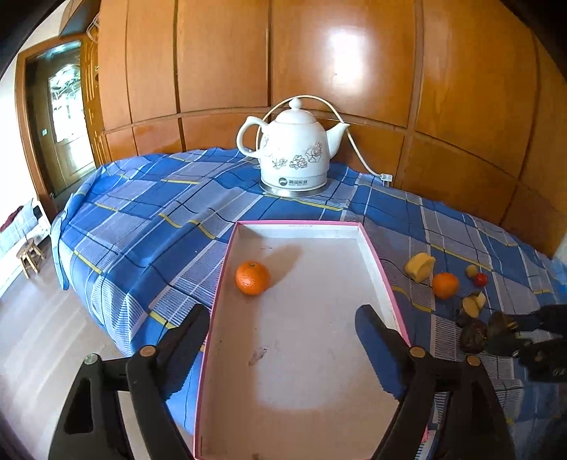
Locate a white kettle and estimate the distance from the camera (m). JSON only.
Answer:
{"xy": [294, 156], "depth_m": 0.382}

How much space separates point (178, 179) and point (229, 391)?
21.00 inches

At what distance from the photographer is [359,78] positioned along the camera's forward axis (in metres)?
0.388

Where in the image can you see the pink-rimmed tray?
(381, 264)

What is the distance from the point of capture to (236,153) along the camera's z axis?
0.648 m

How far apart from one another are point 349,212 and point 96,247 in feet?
1.616

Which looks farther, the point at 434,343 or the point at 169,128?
the point at 169,128

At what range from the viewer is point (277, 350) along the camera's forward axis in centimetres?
19.8

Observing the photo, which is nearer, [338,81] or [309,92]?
[338,81]

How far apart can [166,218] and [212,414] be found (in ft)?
1.080

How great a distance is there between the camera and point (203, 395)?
0.463 feet

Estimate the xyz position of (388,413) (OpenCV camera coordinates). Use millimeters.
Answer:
(100, 155, 139)

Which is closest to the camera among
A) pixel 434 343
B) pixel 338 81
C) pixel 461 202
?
pixel 434 343

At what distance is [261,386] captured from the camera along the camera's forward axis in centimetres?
16.8

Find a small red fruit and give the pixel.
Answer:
[481, 280]

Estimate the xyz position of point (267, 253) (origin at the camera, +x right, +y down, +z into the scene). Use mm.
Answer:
(-19, 9, 304)

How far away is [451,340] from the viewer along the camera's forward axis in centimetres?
19.2

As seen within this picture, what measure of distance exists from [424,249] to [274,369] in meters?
0.313

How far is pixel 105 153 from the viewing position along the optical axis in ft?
3.147

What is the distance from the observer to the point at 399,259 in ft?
0.993
